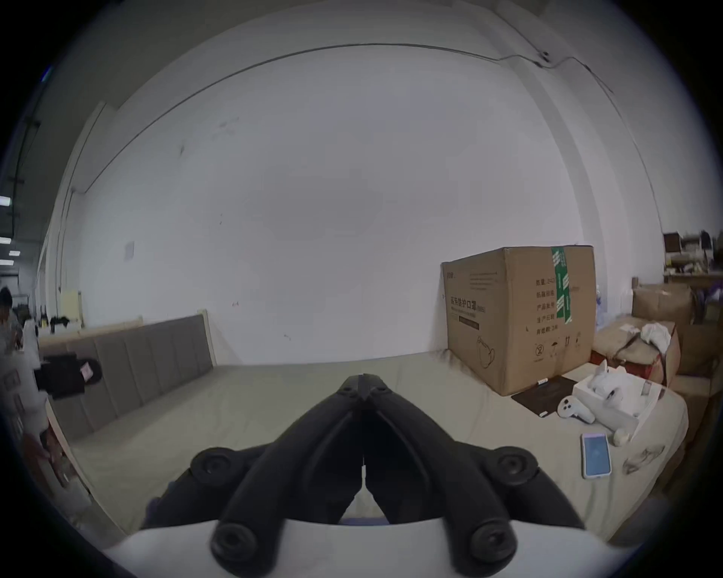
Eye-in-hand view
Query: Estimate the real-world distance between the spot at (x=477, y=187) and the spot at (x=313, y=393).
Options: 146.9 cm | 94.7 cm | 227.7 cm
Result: 146.9 cm
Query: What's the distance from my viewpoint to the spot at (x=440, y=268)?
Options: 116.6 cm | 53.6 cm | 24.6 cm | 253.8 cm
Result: 116.6 cm
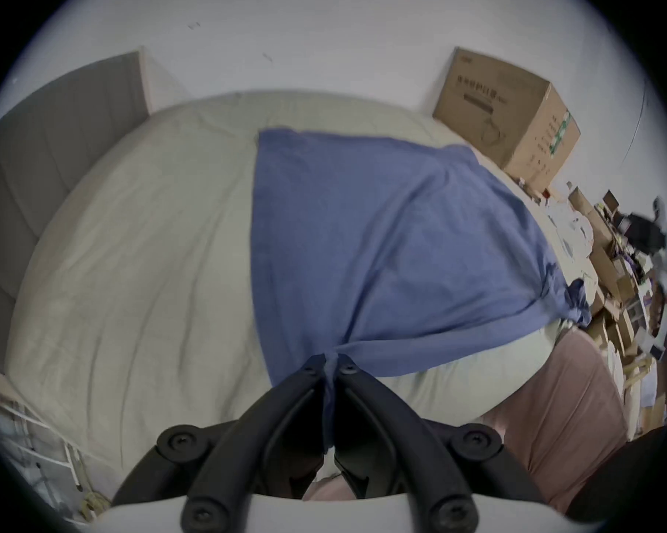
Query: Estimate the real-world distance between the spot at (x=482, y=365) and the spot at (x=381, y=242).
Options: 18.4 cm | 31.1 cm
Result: 18.4 cm
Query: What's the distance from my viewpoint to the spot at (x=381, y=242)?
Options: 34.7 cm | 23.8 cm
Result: 23.8 cm
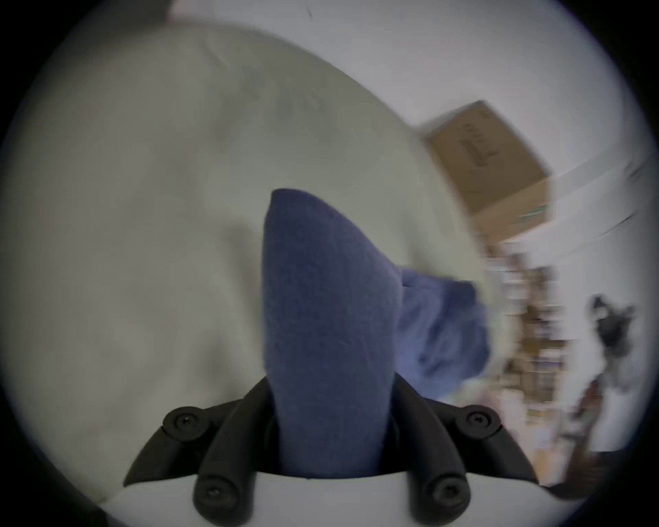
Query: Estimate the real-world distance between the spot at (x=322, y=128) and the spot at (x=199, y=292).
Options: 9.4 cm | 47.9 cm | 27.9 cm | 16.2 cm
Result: 27.9 cm
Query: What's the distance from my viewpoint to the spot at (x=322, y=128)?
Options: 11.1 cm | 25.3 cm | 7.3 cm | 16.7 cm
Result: 25.3 cm
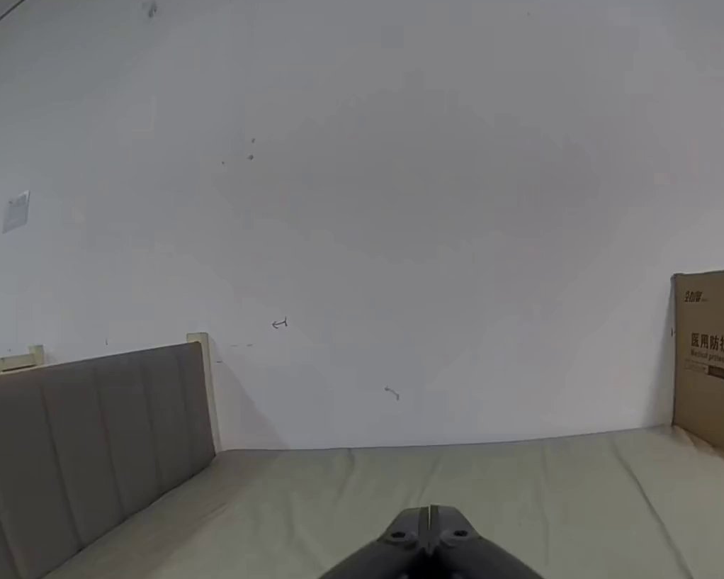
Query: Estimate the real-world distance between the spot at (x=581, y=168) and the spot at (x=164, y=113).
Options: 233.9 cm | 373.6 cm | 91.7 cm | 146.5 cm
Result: 146.5 cm
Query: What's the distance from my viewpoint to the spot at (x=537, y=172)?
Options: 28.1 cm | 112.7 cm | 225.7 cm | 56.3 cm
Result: 112.7 cm
